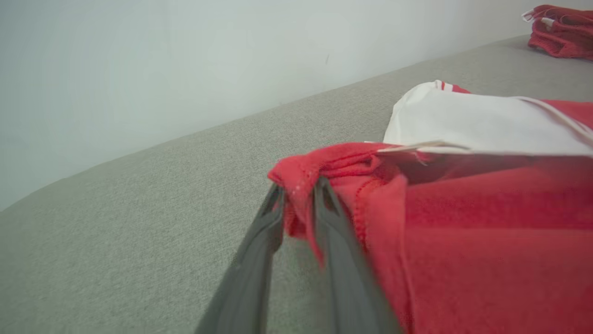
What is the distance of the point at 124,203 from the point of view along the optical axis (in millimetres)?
216

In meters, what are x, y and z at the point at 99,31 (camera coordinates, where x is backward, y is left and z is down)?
(-0.322, 0.297, -0.219)

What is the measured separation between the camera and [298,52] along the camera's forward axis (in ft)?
1.453

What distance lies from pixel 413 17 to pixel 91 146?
0.707 meters

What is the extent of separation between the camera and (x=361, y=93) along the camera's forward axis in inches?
12.40

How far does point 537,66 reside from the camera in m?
0.300

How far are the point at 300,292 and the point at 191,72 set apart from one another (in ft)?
1.362

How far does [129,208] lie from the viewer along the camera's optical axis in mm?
209

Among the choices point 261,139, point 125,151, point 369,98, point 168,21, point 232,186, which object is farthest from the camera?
point 125,151

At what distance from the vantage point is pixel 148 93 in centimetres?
39.4

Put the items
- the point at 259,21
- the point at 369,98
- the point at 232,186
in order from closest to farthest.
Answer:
the point at 232,186, the point at 369,98, the point at 259,21

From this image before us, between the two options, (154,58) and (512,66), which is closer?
(512,66)

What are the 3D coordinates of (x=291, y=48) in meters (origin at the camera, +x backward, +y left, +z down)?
(-0.434, 0.011, -0.249)

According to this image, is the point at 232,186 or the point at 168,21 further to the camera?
the point at 168,21

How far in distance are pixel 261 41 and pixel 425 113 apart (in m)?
0.339

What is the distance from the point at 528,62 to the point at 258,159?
0.419 meters

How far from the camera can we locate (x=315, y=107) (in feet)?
0.986

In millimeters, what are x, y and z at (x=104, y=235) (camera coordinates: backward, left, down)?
(-190, 166, 51)

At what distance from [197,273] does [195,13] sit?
0.395m

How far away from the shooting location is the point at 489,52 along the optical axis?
36.1 cm

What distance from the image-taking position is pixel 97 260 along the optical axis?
17.2 centimetres

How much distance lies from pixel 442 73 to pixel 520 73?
0.096 meters

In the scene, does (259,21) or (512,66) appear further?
(259,21)
